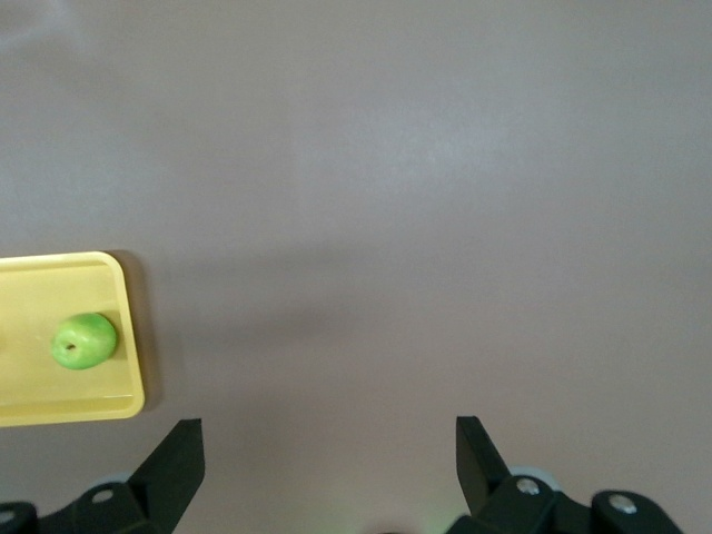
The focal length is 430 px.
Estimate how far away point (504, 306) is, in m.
0.657
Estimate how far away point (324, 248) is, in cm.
64.6
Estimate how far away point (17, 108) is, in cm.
61.6
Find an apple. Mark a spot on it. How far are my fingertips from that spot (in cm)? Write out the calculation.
Where the fingertips would meet: pixel (330, 425), depth ≈ 16.4 cm
Apple: pixel (82, 339), depth ≈ 60.0 cm
Forward = object depth - fingertip depth = 60.0 - 16.4 = 43.6 cm
Right of the fingertips ≈ -37.7 cm
Down from the fingertips ≈ 4.0 cm
Straight-line distance = sqrt(forward^2 + right^2 + down^2) = sqrt(43.6^2 + (-37.7)^2 + 4.0^2) = 57.8 cm
